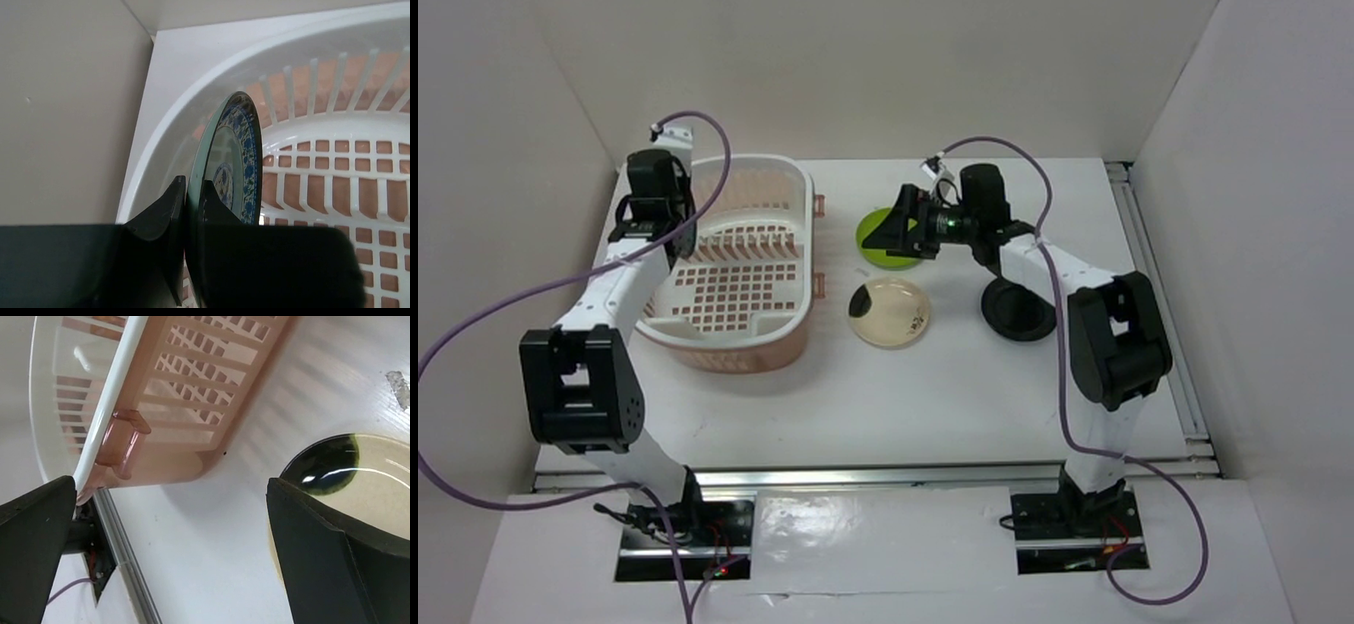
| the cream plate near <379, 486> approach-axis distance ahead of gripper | 1.9in |
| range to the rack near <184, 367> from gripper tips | 5.2in |
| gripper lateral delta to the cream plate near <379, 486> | Right 5.8in |
